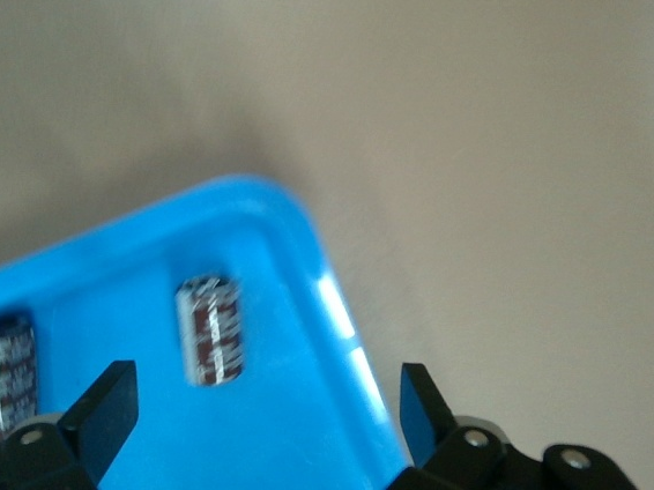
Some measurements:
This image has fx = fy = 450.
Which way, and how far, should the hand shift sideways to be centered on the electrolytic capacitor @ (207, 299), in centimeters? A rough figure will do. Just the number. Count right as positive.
-3
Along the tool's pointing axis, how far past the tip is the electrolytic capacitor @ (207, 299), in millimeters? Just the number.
47
